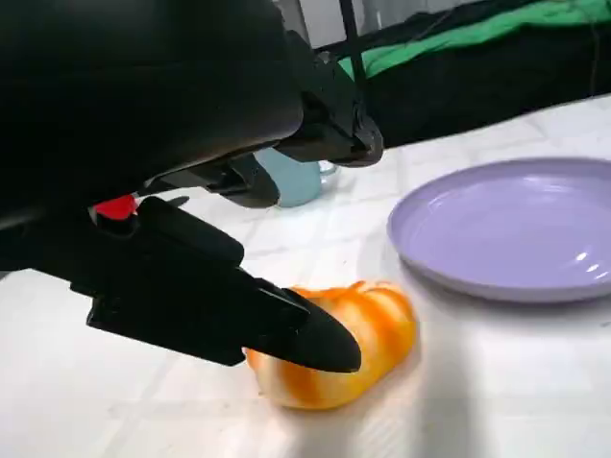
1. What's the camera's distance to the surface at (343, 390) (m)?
0.199 meters
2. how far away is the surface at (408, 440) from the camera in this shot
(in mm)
187 millimeters
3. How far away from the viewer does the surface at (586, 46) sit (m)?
0.686 meters
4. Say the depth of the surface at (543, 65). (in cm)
72.1 centimeters
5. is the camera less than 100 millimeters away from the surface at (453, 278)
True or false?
False
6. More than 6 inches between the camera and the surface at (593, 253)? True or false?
True
